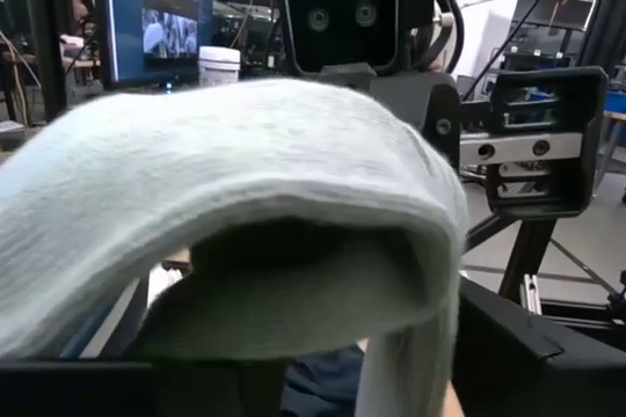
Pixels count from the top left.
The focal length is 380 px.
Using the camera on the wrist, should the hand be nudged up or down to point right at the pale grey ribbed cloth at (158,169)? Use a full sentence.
In image space, the end effector points at the pale grey ribbed cloth after moving up.
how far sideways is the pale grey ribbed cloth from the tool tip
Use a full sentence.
To line the gripper up with the pale grey ribbed cloth, it needs to move 34 millimetres left.
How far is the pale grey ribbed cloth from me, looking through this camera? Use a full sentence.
The pale grey ribbed cloth has a depth from the camera of 55 millimetres.
